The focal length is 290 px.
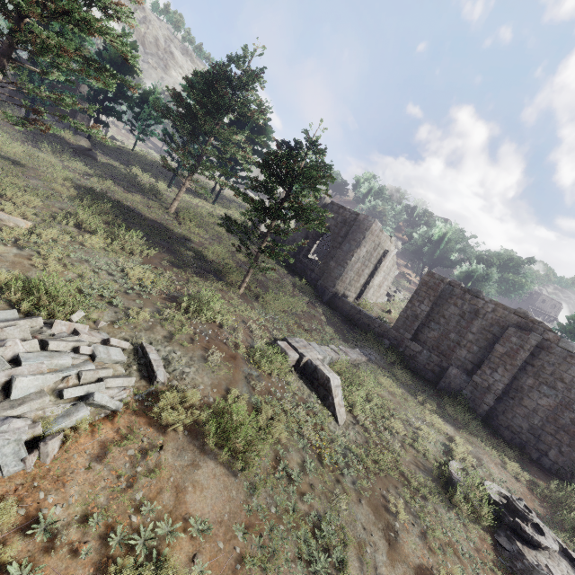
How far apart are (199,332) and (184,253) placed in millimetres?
6333

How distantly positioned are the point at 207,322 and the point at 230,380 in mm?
2567

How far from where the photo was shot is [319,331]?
1527 centimetres

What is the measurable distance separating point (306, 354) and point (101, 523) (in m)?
7.48

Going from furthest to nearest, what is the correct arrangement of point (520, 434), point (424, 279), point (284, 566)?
1. point (424, 279)
2. point (520, 434)
3. point (284, 566)

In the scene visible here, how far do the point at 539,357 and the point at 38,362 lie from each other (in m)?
19.2

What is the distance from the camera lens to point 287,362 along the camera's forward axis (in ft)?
32.0

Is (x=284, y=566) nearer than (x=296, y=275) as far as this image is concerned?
Yes

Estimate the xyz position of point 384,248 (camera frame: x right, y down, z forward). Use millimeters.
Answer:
(8110, -3282, 24141)

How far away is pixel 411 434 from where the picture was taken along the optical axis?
10.9m

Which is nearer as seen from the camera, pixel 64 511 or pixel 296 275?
pixel 64 511

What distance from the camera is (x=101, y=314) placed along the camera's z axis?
303 inches

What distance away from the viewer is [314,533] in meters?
5.79

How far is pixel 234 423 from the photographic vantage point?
20.7 feet

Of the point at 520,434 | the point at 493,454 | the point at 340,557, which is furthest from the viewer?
the point at 520,434

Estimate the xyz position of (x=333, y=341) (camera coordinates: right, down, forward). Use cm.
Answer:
(241, 283, 1498)

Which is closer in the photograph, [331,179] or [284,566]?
[284,566]

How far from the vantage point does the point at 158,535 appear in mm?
4332

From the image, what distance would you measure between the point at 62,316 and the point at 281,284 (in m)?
12.6

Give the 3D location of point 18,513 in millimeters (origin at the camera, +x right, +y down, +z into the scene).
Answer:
(-3544, 2976, 3787)

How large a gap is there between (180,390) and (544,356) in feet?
55.0

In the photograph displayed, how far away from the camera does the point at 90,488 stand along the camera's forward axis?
14.4ft

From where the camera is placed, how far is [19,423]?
14.4 ft
